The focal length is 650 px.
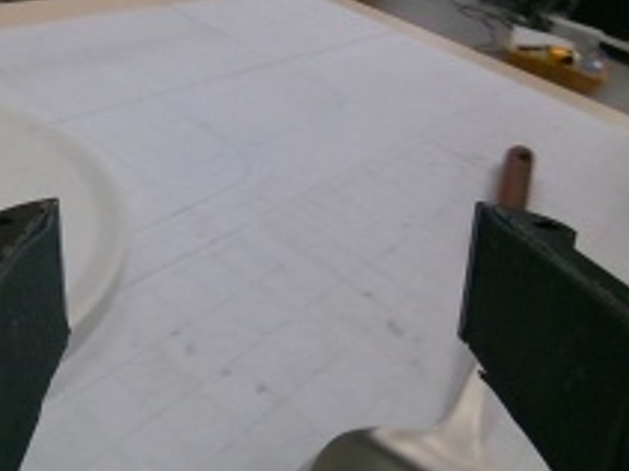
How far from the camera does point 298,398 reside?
9.46 inches

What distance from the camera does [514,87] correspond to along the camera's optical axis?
0.592m

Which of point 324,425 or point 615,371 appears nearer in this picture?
point 615,371

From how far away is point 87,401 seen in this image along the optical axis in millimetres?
211

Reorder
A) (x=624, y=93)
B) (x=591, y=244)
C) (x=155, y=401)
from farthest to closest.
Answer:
(x=624, y=93) > (x=591, y=244) > (x=155, y=401)

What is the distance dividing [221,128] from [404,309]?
0.164 meters

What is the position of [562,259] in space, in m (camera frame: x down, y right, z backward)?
(0.003, 0.031, -0.090)

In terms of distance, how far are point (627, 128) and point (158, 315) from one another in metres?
0.507

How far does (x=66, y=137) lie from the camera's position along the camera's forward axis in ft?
1.030

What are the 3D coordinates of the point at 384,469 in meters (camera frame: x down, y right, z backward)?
(0.079, 0.022, -0.227)

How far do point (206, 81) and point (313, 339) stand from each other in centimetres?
23.8

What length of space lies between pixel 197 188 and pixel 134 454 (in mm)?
161

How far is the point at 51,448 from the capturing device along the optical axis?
19.3 cm

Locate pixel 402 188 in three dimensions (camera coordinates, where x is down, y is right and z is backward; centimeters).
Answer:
(-2.8, 4.9, -39.0)

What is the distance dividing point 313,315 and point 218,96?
0.202m

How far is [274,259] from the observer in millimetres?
301

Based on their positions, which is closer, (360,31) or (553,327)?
(553,327)

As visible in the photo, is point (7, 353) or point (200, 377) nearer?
point (7, 353)

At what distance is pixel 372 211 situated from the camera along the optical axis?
35.9cm

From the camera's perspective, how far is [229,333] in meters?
0.256

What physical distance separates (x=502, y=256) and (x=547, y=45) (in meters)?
2.916

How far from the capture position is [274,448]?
0.722 feet

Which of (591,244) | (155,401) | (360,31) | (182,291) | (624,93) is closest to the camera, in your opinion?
(155,401)
